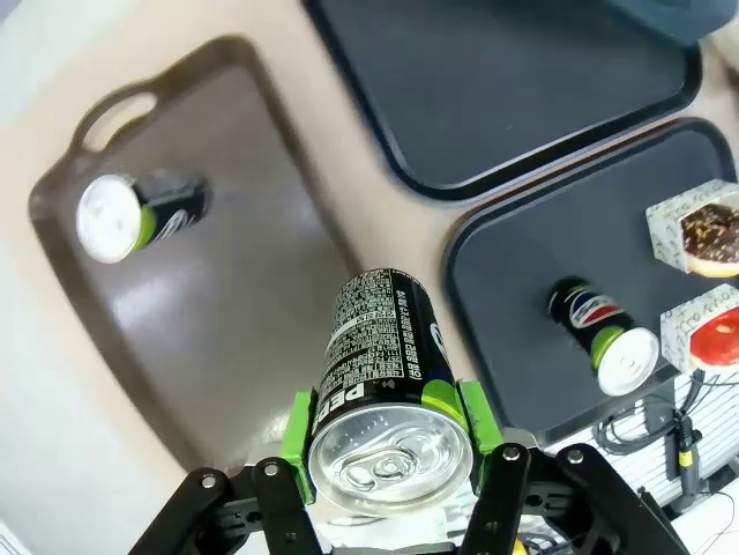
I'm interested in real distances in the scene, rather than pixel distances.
Give me the direct distance from point x=565, y=294 to point x=135, y=146. 40.2cm.
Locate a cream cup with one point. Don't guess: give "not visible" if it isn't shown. not visible
Depth estimate for point x=280, y=414, please. 40.7cm.
